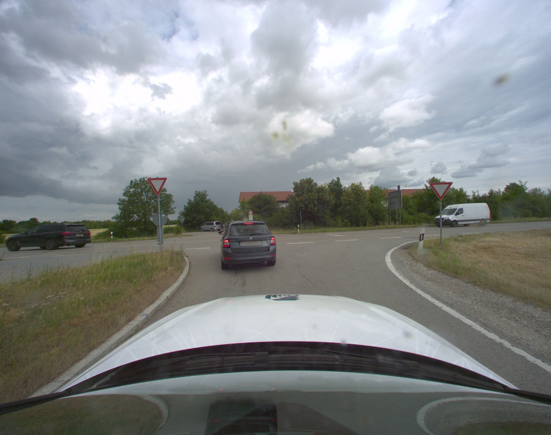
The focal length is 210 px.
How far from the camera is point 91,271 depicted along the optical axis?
5198 mm

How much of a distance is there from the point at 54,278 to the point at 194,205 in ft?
136

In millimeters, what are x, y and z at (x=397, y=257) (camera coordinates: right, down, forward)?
(4131, 1410, 7221)

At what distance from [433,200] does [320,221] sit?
2138 centimetres

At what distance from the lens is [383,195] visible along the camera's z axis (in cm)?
4002

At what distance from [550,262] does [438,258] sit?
2.73 metres

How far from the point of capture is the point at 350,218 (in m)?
32.6

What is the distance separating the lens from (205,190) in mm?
47775

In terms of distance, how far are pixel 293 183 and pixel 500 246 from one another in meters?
26.8

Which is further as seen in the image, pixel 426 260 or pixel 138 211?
pixel 138 211

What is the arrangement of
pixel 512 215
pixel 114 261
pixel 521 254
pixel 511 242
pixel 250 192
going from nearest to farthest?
pixel 114 261 → pixel 521 254 → pixel 511 242 → pixel 512 215 → pixel 250 192

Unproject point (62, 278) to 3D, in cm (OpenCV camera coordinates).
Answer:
(-499, 142, 475)

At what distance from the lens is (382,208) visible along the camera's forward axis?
33.1 meters

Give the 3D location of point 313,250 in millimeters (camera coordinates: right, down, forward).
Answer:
(1550, 1528, 9374)

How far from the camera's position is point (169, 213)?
3032cm

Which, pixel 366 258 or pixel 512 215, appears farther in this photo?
pixel 512 215

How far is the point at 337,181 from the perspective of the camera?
138 ft

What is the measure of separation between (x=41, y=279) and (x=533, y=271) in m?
11.7

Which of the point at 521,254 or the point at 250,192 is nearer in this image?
the point at 521,254

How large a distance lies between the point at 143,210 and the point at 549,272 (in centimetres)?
3654

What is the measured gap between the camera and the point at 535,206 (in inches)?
1482

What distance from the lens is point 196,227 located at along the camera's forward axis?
46341 mm

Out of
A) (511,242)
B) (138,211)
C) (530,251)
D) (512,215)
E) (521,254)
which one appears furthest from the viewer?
(512,215)
